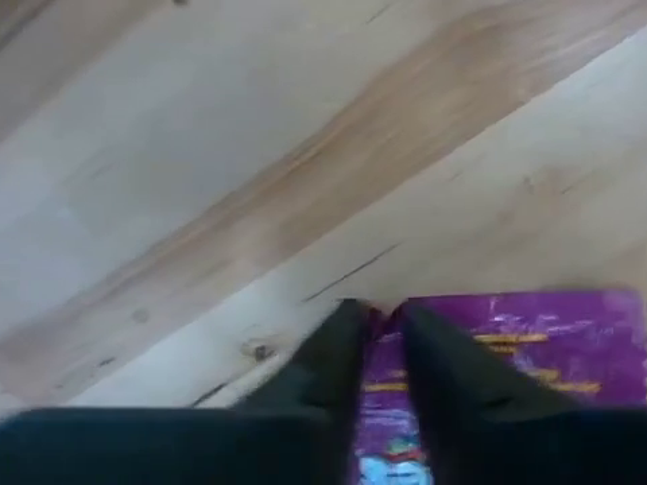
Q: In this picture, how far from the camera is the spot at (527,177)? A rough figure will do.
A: approximately 8 cm
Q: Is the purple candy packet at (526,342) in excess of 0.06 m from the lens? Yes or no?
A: yes
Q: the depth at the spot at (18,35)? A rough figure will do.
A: approximately 8 cm
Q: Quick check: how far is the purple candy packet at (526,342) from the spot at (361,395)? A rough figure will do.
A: approximately 4 cm
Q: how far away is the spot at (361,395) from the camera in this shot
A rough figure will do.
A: approximately 9 cm
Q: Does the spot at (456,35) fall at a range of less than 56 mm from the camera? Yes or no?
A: no
